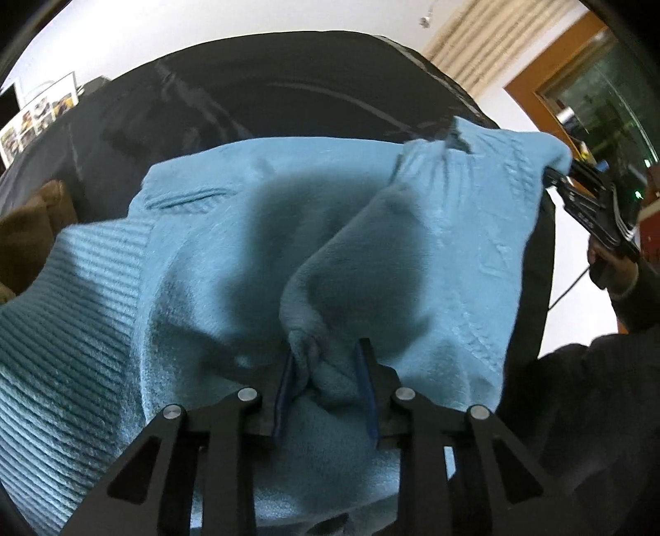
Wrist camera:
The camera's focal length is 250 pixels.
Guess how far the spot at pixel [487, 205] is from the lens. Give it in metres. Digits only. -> 0.172
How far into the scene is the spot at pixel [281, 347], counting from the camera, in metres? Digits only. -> 0.119
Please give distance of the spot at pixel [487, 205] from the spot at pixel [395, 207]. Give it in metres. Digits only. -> 0.094
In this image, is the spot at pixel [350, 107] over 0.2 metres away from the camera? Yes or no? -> Yes.
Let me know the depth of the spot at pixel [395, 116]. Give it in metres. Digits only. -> 0.338
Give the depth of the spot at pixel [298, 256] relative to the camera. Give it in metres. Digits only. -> 0.144
